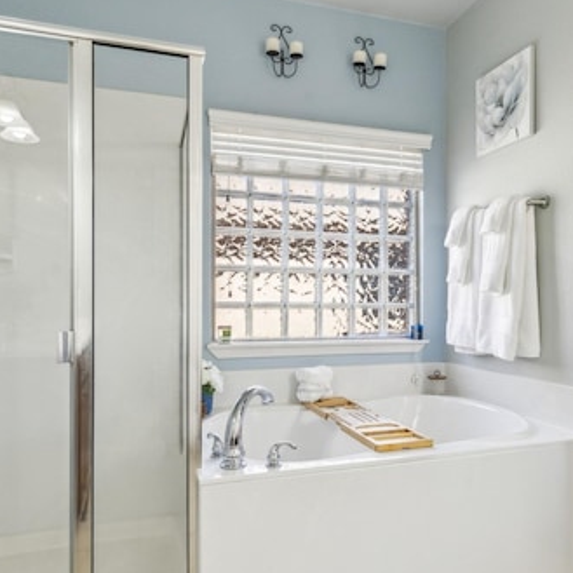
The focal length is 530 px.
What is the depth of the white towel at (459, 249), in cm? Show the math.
Opposite edges: (464, 206), (455, 283)
Physical size ≈ 39.6 cm
Size in pixels = sqrt((464 - 455)^2 + (283 - 206)^2) = 78 px
Depth = focal length * physical size / size in pixels = 530 * 39.6 / 78 = 269.1 cm
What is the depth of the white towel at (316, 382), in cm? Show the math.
Opposite edges: (295, 380), (333, 380)
Physical size ≈ 19.8 cm
Size in pixels = 333 - 295 = 38 px
Depth = focal length * physical size / size in pixels = 530 * 19.8 / 38 = 276.2 cm
